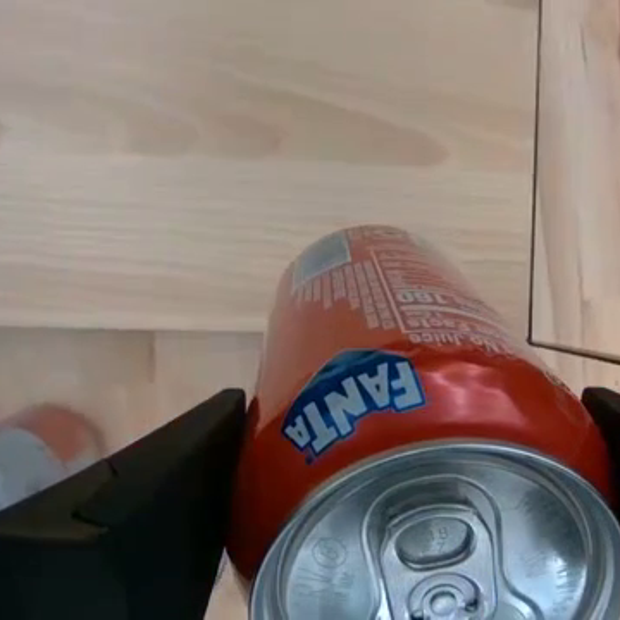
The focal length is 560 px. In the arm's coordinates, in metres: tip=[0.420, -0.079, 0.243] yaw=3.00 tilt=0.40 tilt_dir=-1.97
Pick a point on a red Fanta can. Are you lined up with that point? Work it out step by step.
Red Fanta can: at (415, 429)
Going straight down, the gripper lands at: (424, 408)
Gap right in the picture ≈ -0.009 m
Gap up in the picture ≈ 0.003 m
Picture right, in the arm's axes = (cos(yaw), sin(yaw)) = (cos(3.00), sin(3.00)) = (-0.990, 0.141)
Picture up, in the arm's axes = (-sin(yaw), cos(yaw)) = (-0.141, -0.990)
Move = gap right · picture right + gap up · picture up = -0.009 · (-0.990, 0.141) + 0.003 · (-0.141, -0.990) = (0.008, -0.004) m
Target = tip + move = (0.420, -0.079) + (0.008, -0.004) = (0.428, -0.083) m
Distance to move = √(0.008² + (-0.004)²) = 0.009 m
Lined up (within 0.02 m)? 0.009 < 0.02, so yes
